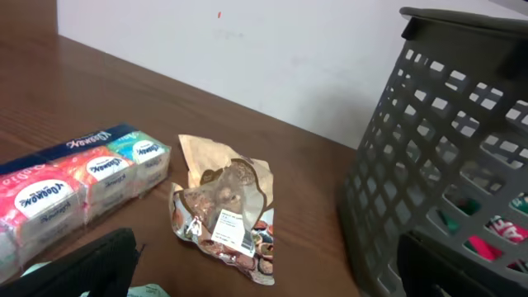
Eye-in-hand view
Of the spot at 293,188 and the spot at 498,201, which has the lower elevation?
the spot at 293,188

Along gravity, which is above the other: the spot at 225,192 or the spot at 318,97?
the spot at 318,97

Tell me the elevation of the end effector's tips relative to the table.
6.7 in

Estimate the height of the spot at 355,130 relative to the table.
1.7 in

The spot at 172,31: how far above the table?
4.0 in

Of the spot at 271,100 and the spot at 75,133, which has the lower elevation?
the spot at 75,133

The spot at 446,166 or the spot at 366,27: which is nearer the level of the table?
the spot at 446,166

